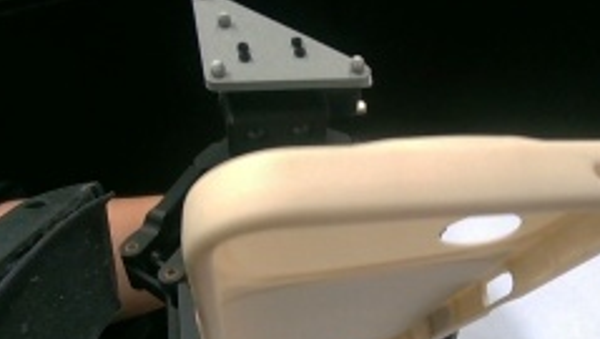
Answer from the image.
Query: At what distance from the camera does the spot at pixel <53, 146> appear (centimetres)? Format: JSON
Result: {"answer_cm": 104.9}
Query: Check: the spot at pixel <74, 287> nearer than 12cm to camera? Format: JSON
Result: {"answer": true}
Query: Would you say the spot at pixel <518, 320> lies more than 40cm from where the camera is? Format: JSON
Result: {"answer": false}
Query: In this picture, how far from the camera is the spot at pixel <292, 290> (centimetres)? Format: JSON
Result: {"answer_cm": 11.5}
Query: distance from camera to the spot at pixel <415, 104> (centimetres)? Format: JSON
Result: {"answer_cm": 109.1}
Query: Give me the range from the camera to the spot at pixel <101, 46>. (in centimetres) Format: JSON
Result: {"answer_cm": 100.4}
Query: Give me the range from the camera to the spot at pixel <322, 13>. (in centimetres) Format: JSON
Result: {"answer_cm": 102.0}
